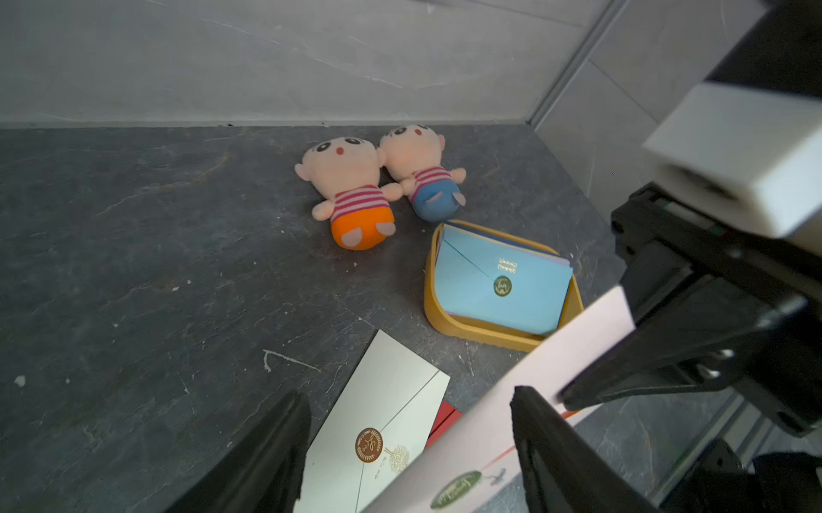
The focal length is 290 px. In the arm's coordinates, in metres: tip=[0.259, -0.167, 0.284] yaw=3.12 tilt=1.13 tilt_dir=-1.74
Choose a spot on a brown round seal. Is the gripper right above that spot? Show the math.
Brown round seal: pixel (369, 439)
Going straight down, the gripper lands at: (335, 452)
Offset right in the image ~ 0.036 m
Offset up in the image ~ 0.012 m
Image right, in the arm's axes = (cos(yaw), sin(yaw)) = (cos(3.12), sin(3.12)) = (-1.000, 0.022)
Image up, in the arm's axes = (-sin(yaw), cos(yaw)) = (-0.022, -1.000)
Move = offset right * image right + offset up * image up = 0.036 * (-1.000, 0.022) + 0.012 * (-0.022, -1.000) = (-0.036, -0.011) m
Goal = tip + move = (0.259, -0.167) + (-0.036, -0.011) = (0.223, -0.178) m
Distance to move = sqrt((-0.036)**2 + (-0.011)**2) = 0.038 m
Lined up (within 0.02 m)? 0.038 >= 0.02, so no
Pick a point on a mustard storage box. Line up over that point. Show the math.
Mustard storage box: pixel (475, 330)
Going straight down, the gripper lands at: (335, 452)
Offset right in the image ~ 0.152 m
Offset up in the image ~ 0.120 m
Image right, in the arm's axes = (cos(yaw), sin(yaw)) = (cos(3.12), sin(3.12)) = (-1.000, 0.022)
Image up, in the arm's axes = (-sin(yaw), cos(yaw)) = (-0.022, -1.000)
Move = offset right * image right + offset up * image up = 0.152 * (-1.000, 0.022) + 0.120 * (-0.022, -1.000) = (-0.155, -0.117) m
Goal = tip + move = (0.259, -0.167) + (-0.155, -0.117) = (0.104, -0.284) m
Distance to move = sqrt((-0.155)**2 + (-0.117)**2) = 0.194 m
Lined up before moving (within 0.02 m)? 0.194 >= 0.02, so no
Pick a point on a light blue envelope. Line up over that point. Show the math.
Light blue envelope: pixel (501, 284)
Going straight down, the gripper lands at: (335, 452)
Offset right in the image ~ 0.210 m
Offset up in the image ~ 0.195 m
Image right, in the arm's axes = (cos(yaw), sin(yaw)) = (cos(3.12), sin(3.12)) = (-1.000, 0.022)
Image up, in the arm's axes = (-sin(yaw), cos(yaw)) = (-0.022, -1.000)
Move = offset right * image right + offset up * image up = 0.210 * (-1.000, 0.022) + 0.195 * (-0.022, -1.000) = (-0.214, -0.190) m
Goal = tip + move = (0.259, -0.167) + (-0.214, -0.190) = (0.045, -0.357) m
Distance to move = sqrt((-0.214)**2 + (-0.190)**2) = 0.286 m
Lined up before moving (within 0.02 m)? 0.286 >= 0.02, so no
